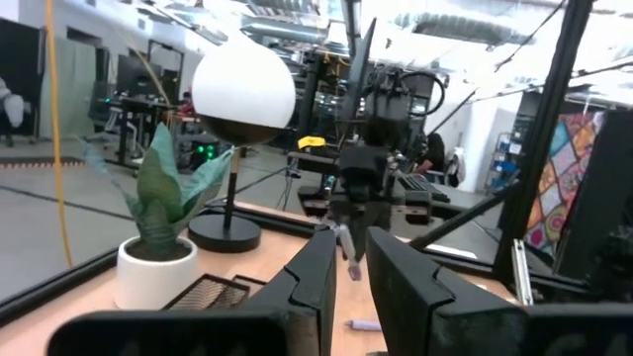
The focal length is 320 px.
Tell me the distance from the camera to pixel column 10, row 179.
A. 205 cm
B. 321 cm
=> B.
I'd like to know the distance between pixel column 342, row 237 and pixel column 536, row 15.
A. 681 cm
B. 997 cm
C. 1461 cm
D. 465 cm
=> D.
Camera-wise, pixel column 342, row 237 or pixel column 110, row 32, which is closer?
A. pixel column 342, row 237
B. pixel column 110, row 32
=> A.
does pixel column 141, row 245 exceed 90 cm in distance from the camera
A. Yes
B. No
=> B.
Estimate depth: pixel column 90, row 231.
A. 246 cm
B. 122 cm
=> A.
Estimate the true distance between pixel column 10, row 179 and pixel column 90, row 231.
A. 114 cm
B. 160 cm
=> B.
